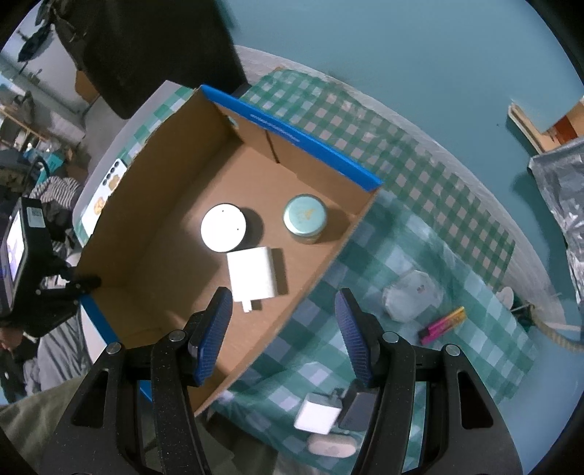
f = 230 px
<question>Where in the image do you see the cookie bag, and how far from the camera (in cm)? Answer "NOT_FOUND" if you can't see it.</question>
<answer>NOT_FOUND</answer>
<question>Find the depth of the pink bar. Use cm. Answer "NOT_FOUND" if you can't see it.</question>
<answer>Approximately 22.2 cm.</answer>
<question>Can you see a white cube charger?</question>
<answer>Yes.</answer>
